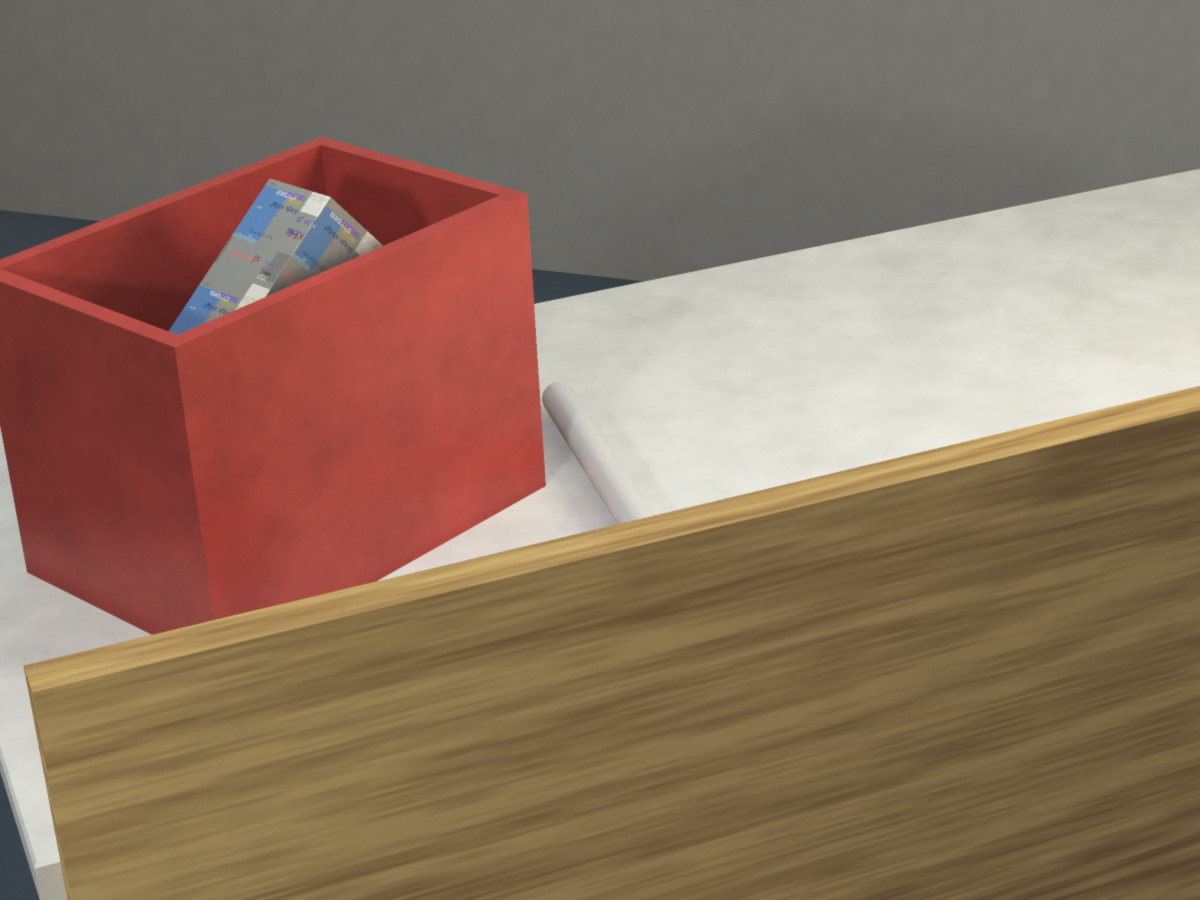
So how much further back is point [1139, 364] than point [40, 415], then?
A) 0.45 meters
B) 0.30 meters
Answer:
B)
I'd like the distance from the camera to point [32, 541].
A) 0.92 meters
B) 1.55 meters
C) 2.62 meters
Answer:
B)
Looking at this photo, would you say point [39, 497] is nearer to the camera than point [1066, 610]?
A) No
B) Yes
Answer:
A)
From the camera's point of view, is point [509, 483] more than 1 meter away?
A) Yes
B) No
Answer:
A)
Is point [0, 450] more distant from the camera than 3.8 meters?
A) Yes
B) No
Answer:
B)
